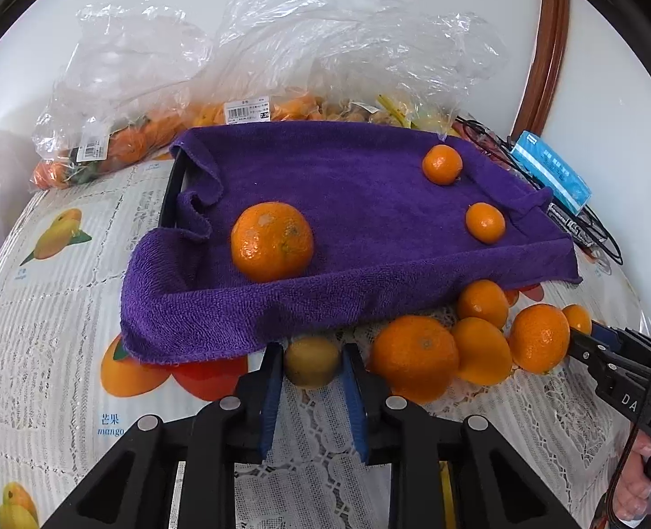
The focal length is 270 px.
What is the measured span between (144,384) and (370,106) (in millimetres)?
384

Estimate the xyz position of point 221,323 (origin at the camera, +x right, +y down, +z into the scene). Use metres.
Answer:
(-0.039, 0.022, 0.097)

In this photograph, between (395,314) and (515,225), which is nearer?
(395,314)

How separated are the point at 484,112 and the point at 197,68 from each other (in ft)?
1.983

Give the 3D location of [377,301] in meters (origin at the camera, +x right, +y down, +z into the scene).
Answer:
(0.024, 0.017, 0.122)

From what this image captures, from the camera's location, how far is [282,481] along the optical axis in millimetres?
83

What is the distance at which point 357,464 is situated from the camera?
0.092 m

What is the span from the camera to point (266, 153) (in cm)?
24.6

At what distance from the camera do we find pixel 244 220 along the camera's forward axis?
12.5cm

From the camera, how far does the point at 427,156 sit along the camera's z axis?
0.253m

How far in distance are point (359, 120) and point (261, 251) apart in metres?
0.272

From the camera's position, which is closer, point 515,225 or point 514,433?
point 514,433

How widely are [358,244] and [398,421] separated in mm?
124

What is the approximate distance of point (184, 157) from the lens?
19.2cm

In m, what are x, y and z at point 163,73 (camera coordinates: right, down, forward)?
(-0.132, -0.165, 0.157)

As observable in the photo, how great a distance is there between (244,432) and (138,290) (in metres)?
0.073

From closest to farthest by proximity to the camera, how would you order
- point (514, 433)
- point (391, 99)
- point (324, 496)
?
1. point (324, 496)
2. point (514, 433)
3. point (391, 99)

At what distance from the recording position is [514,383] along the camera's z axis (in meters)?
0.125

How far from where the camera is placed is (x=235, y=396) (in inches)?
3.07

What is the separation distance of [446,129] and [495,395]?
0.283m

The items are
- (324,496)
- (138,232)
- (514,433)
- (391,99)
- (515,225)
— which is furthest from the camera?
(391,99)

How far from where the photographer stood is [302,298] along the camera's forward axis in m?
0.107

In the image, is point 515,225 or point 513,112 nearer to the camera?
point 515,225
